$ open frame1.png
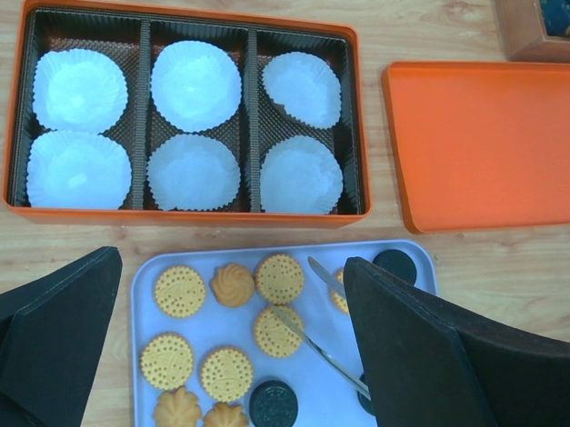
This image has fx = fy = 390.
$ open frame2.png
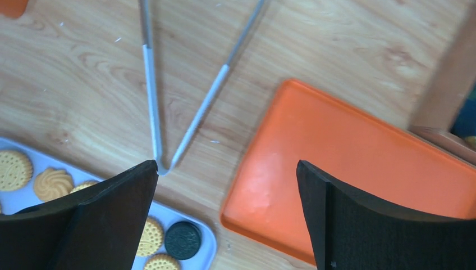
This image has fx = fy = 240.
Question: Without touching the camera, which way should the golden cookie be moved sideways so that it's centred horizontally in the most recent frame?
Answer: Right

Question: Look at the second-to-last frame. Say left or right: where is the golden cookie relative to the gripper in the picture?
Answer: Left

